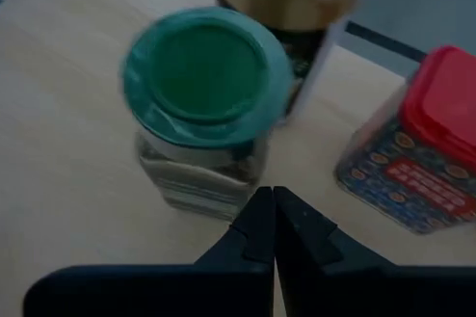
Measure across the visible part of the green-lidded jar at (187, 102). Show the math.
Actual size ≈ 3.9 cm
Opposite edges: (123, 80), (269, 131)
Apparent size = √((269 − 123)² + (131 − 80)²) = 155 px
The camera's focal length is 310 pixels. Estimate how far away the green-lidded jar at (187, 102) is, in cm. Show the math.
Distance = focal length × actual size ÷ apparent size = 310 × 3.9 ÷ 155 = 7.8 cm
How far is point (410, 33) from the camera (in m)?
1.467
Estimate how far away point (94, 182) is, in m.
0.175
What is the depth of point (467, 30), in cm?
150.0
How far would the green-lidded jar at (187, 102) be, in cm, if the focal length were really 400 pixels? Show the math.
Distance = focal length × actual size ÷ apparent size = 400 × 3.9 ÷ 155 = 10.1 cm
